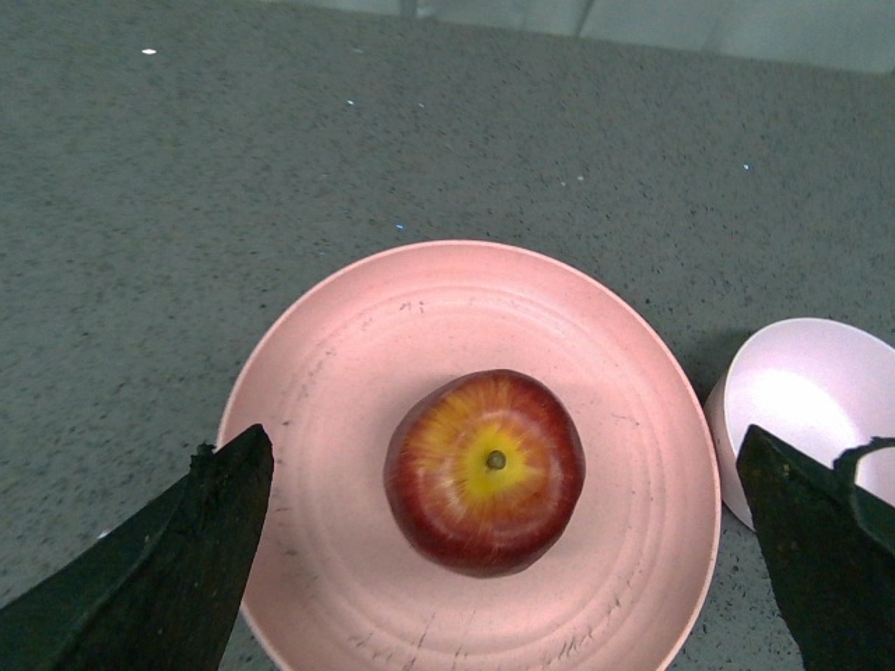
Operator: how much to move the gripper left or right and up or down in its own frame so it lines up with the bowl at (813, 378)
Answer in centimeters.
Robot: Right: 19.3 cm and down: 10.2 cm.
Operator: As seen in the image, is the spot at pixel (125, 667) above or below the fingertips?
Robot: Below.
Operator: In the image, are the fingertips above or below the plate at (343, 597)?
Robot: Above.
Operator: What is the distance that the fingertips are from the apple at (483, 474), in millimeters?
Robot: 100 mm.
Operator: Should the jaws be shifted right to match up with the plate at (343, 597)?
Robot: No.
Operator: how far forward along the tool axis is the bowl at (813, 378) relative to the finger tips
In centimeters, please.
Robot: 17.6 cm.
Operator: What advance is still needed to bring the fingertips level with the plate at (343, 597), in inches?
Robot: 2.9 in.
